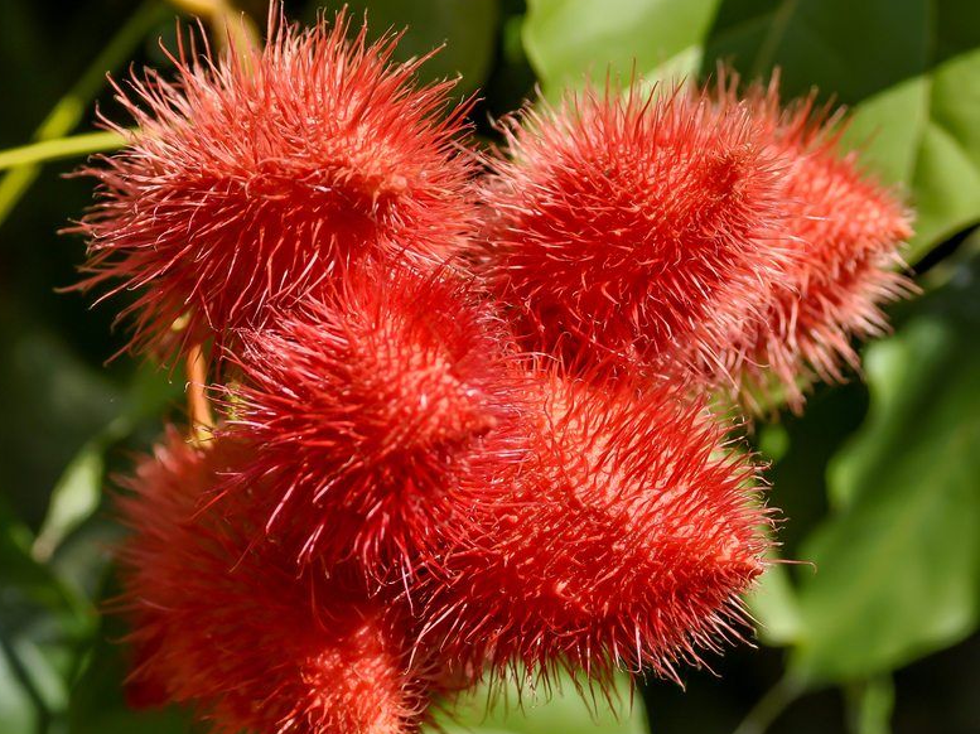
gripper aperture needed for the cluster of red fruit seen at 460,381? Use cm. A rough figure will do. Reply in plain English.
Measured across, the cluster of red fruit seen at 460,381 comes to 9 cm.
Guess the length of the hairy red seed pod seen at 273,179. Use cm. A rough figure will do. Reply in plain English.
Taking its longest dimension, the hairy red seed pod seen at 273,179 measures about 4 cm.
